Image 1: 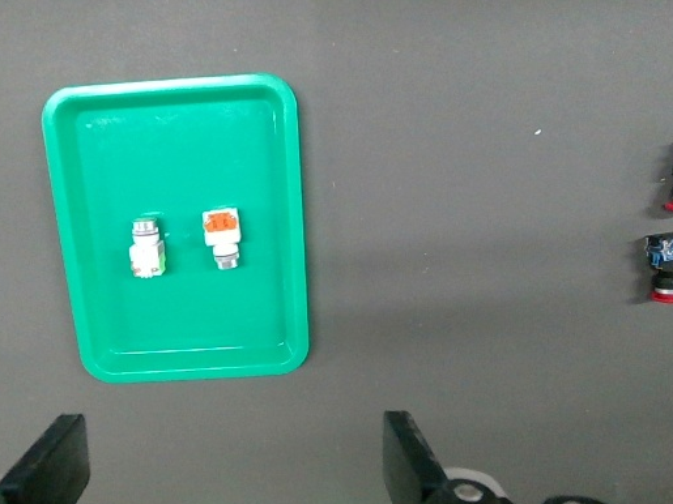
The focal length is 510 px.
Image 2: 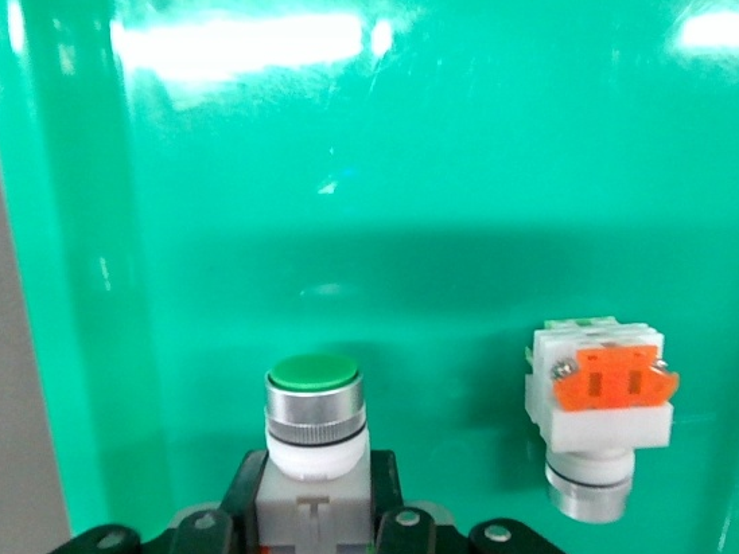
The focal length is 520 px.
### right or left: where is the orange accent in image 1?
left

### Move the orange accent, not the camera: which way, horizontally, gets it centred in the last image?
left

